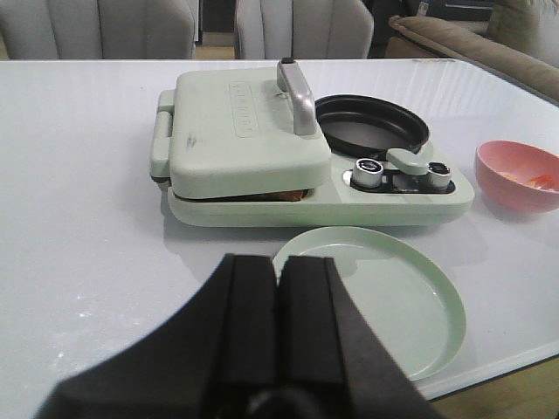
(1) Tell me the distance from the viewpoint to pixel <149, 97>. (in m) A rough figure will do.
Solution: about 0.74 m
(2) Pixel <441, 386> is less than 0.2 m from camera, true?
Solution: nope
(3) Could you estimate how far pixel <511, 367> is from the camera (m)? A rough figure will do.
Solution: about 0.38 m
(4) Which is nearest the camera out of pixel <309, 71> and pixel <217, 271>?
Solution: pixel <217, 271>
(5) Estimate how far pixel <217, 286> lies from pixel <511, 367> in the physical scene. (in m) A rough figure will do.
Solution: about 0.38 m
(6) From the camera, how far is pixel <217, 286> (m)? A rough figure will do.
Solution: about 0.10 m
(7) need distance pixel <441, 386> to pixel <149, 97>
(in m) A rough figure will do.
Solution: about 0.62 m
